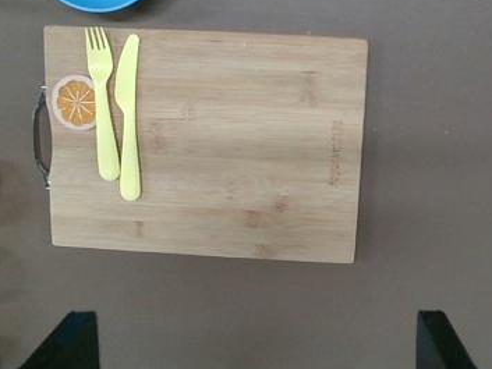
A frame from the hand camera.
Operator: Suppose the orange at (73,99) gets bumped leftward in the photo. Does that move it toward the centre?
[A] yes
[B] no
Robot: B
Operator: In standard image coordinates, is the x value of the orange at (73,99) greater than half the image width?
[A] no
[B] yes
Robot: A
